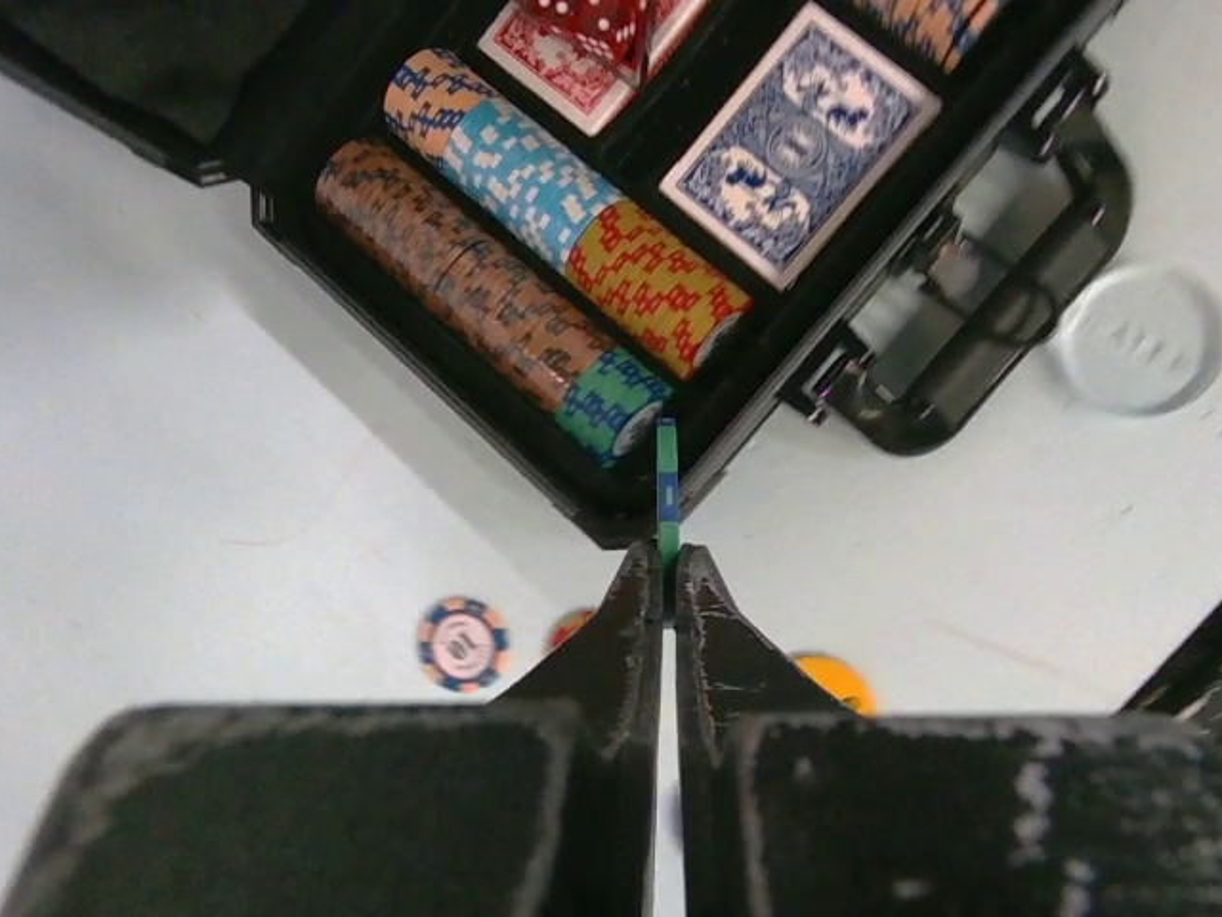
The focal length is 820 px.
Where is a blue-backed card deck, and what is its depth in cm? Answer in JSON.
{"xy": [827, 113], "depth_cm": 30.8}
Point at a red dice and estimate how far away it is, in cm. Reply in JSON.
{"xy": [608, 42], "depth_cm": 31.5}
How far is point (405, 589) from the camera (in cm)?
36.2
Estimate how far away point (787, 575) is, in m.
0.332
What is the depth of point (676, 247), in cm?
30.5
